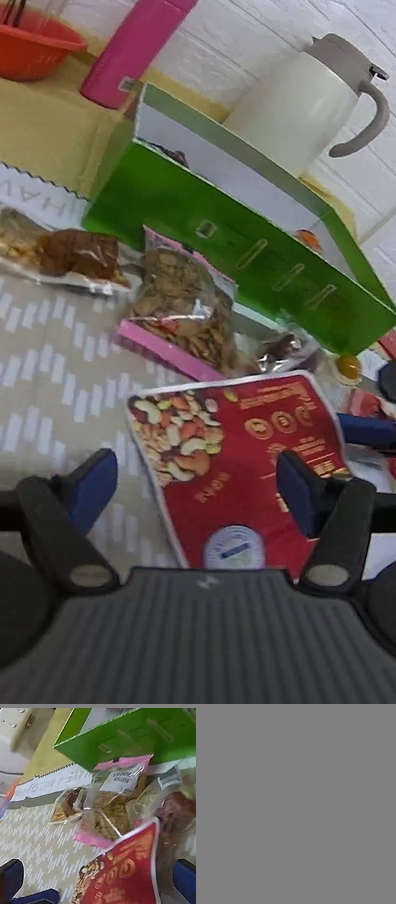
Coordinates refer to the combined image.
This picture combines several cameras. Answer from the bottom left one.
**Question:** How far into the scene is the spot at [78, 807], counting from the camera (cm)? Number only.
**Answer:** 28.3

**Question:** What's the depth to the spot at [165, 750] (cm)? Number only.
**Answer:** 21.9

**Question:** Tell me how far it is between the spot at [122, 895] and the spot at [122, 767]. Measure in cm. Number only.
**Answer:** 13.7

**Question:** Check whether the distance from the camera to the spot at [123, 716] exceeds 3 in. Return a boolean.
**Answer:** True

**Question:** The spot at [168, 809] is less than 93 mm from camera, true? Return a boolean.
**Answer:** False

